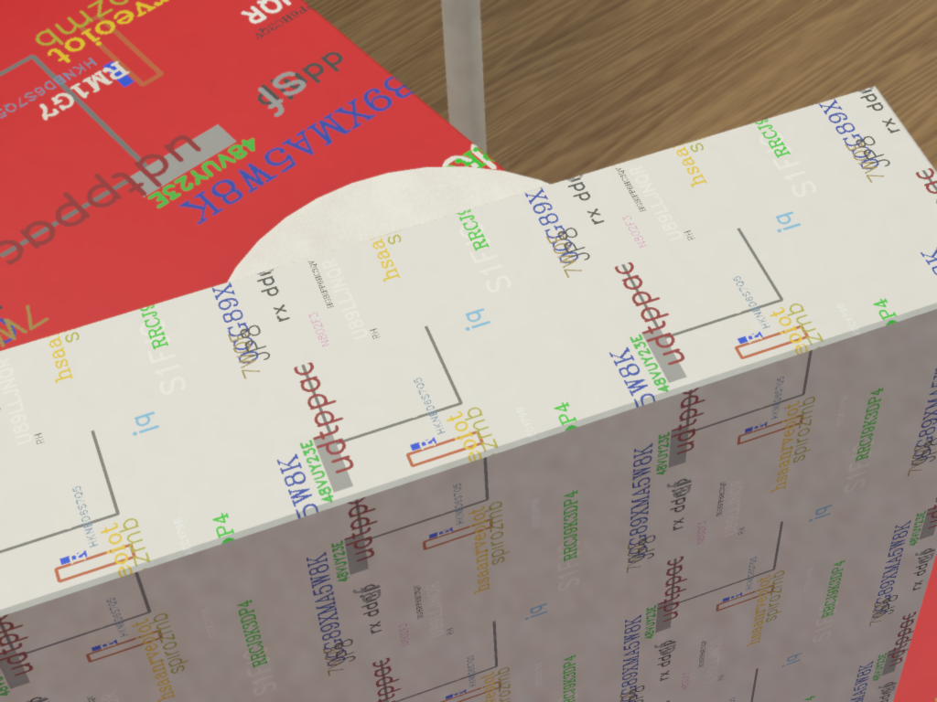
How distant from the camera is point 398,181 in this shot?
78.3 centimetres

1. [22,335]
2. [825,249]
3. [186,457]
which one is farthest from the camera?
[22,335]

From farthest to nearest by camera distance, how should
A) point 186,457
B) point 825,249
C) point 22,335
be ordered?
1. point 22,335
2. point 825,249
3. point 186,457

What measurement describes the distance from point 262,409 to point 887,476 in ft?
0.44

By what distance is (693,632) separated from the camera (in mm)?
423

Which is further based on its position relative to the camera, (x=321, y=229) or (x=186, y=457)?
(x=321, y=229)

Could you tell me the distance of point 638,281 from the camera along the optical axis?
36.4cm

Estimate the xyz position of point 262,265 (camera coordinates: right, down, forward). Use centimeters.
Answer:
(-8.1, -3.4, 76.0)

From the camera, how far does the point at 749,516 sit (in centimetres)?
39.3

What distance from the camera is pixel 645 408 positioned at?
0.35 metres

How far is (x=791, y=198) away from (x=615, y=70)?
140.5 cm

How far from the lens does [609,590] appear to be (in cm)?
39.6

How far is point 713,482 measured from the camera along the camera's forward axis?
377 mm

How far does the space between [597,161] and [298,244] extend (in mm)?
949

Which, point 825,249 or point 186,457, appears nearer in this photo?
point 186,457

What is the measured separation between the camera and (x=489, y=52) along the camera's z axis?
1.78 m

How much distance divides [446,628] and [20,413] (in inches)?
3.71

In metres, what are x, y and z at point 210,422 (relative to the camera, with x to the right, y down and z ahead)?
(-0.046, 0.013, 0.347)

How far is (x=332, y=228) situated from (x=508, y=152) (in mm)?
942

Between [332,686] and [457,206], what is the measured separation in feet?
1.37

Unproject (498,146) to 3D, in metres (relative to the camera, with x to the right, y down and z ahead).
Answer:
(0.026, -0.181, 1.708)

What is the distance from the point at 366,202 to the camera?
2.559 feet
